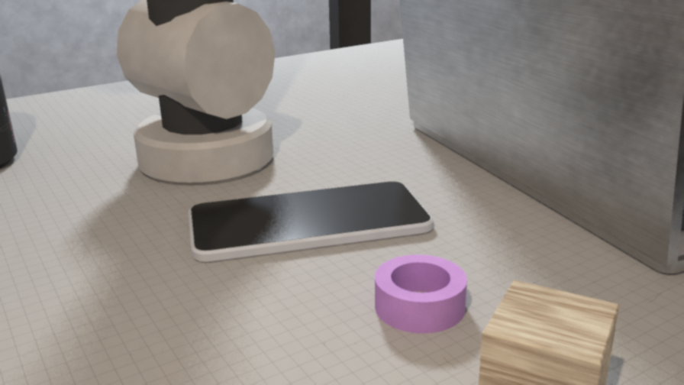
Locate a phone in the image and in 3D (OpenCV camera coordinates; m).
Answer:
(304,221), at (-0.025, 0.019, 0.458)

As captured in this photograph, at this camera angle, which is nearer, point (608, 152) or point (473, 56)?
point (608, 152)

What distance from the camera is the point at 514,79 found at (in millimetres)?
480

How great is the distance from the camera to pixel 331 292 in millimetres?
390

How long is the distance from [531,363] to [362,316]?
11.7cm

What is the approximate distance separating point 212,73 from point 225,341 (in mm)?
234

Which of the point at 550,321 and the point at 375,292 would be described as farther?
the point at 375,292

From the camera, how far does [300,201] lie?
487 millimetres

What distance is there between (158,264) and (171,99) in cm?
16.5

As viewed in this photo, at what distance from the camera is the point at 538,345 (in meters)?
0.266

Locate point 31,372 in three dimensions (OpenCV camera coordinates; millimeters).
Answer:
(-150, 87, 330)

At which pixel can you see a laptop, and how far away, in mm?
(563, 107), 439 mm

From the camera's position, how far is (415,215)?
461mm

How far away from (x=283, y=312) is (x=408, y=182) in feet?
0.649

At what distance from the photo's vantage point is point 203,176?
1.750ft

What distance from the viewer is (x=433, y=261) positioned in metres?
0.382

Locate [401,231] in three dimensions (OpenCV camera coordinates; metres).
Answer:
(0.039, 0.026, 0.448)

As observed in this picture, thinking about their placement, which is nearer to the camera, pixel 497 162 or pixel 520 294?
pixel 520 294

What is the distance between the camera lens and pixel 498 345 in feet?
0.899
